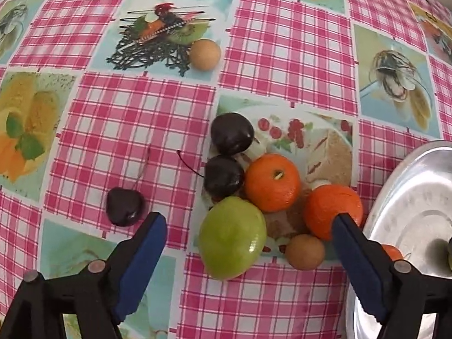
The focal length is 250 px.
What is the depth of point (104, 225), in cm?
15.4
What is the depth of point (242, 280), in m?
0.16
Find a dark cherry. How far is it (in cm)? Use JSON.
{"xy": [124, 206], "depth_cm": 14.3}
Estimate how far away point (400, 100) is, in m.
0.22
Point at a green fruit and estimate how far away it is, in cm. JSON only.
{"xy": [232, 243], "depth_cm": 13.4}
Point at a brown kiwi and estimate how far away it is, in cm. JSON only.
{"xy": [305, 251], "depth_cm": 14.9}
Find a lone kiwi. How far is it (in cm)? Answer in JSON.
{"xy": [205, 54], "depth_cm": 18.0}
